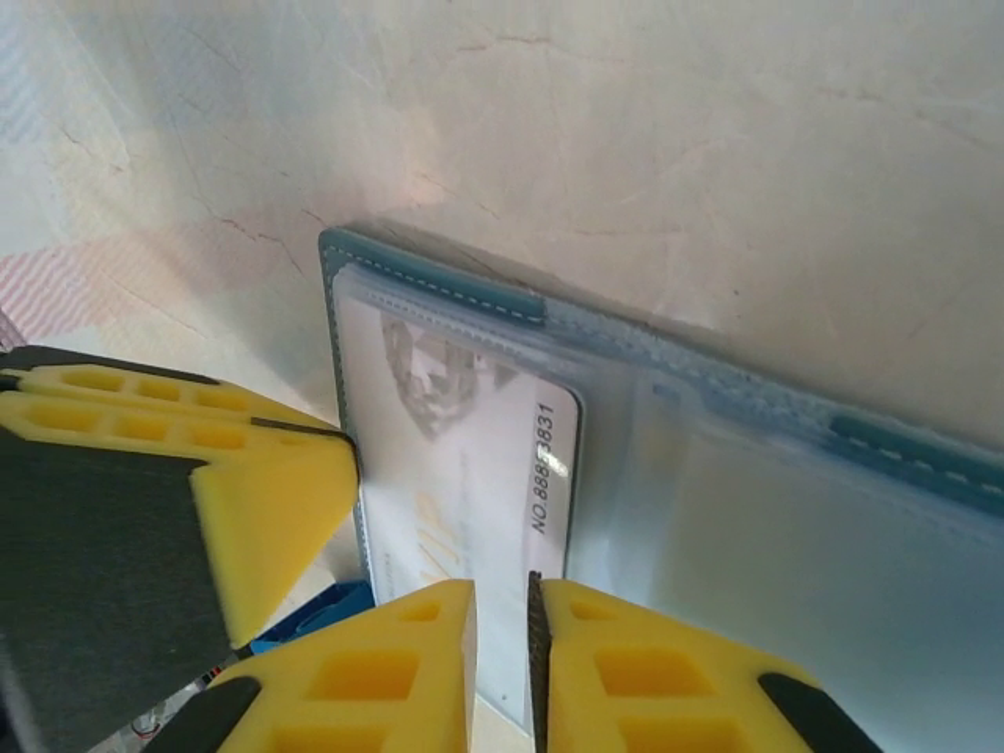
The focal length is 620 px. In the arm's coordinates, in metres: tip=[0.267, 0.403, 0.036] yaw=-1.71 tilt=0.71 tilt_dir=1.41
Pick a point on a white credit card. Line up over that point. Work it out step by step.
White credit card: pixel (465, 438)
Spot straight below the gripper: (558, 562)
Gap right in the picture ≈ -0.019 m
Gap up in the picture ≈ 0.016 m
Picture right, in the arm's axes = (cos(yaw), sin(yaw)) = (cos(-1.71), sin(-1.71)) = (-0.139, -0.990)
Picture up, in the arm's axes = (-sin(yaw), cos(yaw)) = (0.990, -0.139)
Move = gap right × picture right + gap up × picture up = -0.019 × (-0.139, -0.990) + 0.016 × (0.990, -0.139) = (0.018, 0.017) m
New position = tip + move = (0.267, 0.403) + (0.018, 0.017) = (0.285, 0.420) m
Length of the move = √(0.018² + 0.017²) = 0.025 m
Already lined up (within 0.02 m)? 0.025 ≥ 0.02, so no
